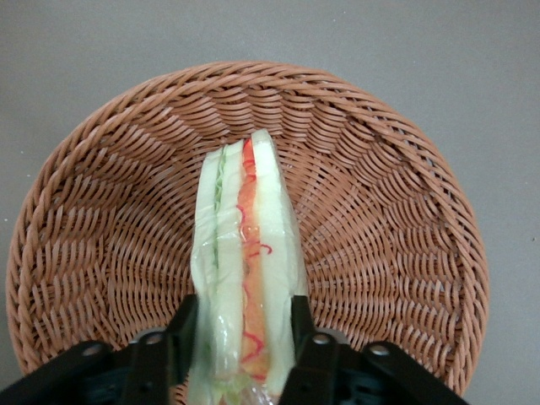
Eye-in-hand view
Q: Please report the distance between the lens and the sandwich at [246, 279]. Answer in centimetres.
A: 14.8
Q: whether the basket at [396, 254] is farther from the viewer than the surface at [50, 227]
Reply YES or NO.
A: YES
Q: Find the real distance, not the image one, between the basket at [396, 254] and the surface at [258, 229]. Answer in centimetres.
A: 12.8
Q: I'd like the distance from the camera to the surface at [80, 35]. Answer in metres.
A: 0.229
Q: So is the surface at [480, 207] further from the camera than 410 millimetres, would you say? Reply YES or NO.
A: NO
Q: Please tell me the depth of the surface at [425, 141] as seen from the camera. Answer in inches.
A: 7.3
